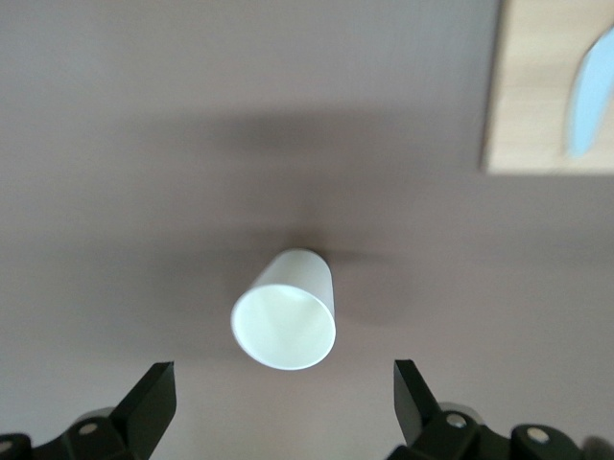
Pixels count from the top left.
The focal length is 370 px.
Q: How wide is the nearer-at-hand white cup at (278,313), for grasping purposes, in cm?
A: 7.4
